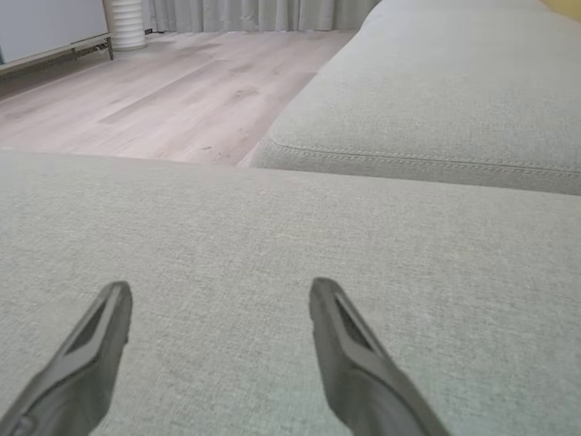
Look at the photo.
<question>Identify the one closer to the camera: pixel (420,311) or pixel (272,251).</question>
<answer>pixel (420,311)</answer>
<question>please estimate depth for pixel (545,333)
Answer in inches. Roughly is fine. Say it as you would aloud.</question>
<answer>eight inches</answer>
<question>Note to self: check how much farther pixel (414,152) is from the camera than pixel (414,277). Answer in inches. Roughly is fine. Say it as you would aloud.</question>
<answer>eleven inches</answer>
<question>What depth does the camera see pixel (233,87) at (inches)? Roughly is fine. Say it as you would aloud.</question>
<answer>eighty-three inches</answer>
